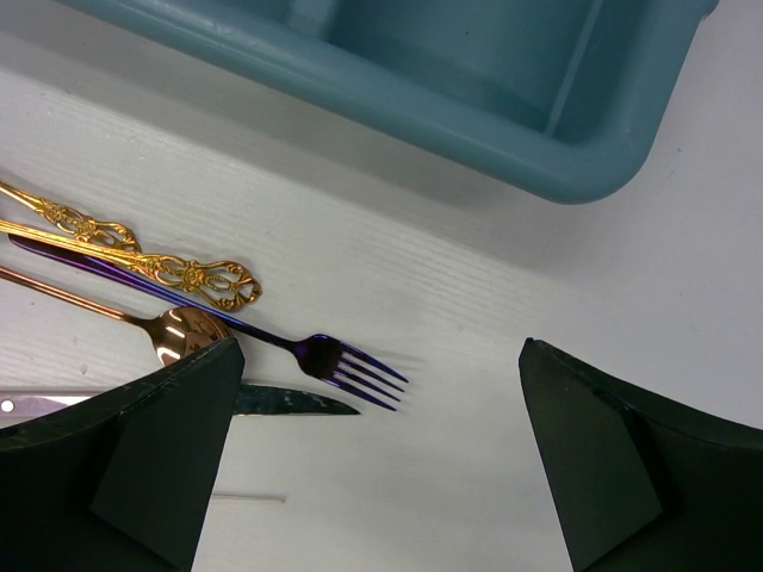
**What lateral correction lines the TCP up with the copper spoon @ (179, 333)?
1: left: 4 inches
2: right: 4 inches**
1: left: 4 inches

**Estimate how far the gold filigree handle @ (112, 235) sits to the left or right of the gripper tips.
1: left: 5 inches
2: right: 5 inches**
1: left: 5 inches

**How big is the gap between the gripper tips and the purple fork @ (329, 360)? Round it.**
4 inches.

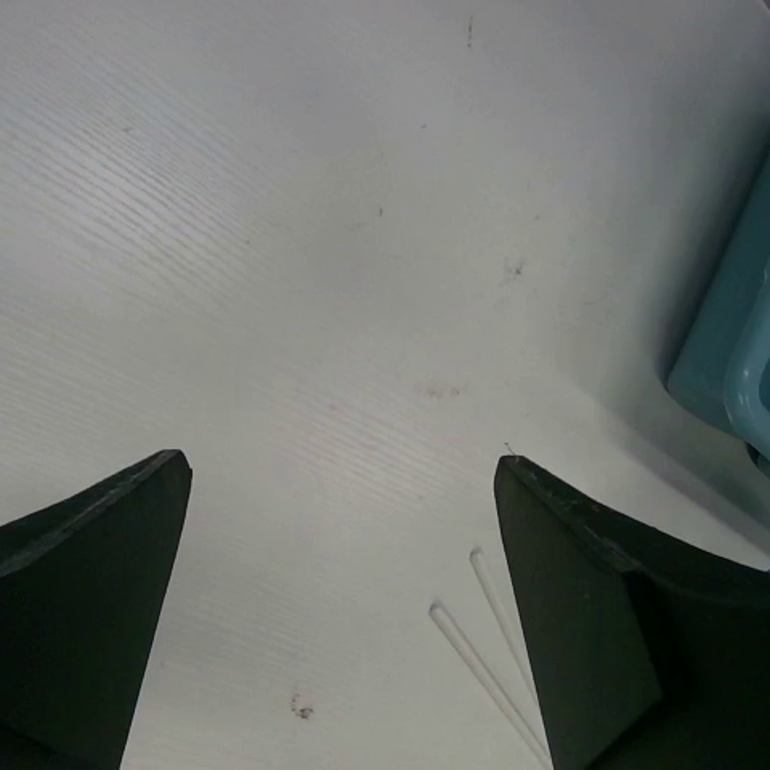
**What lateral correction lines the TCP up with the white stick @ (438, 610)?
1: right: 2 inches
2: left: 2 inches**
1: right: 2 inches

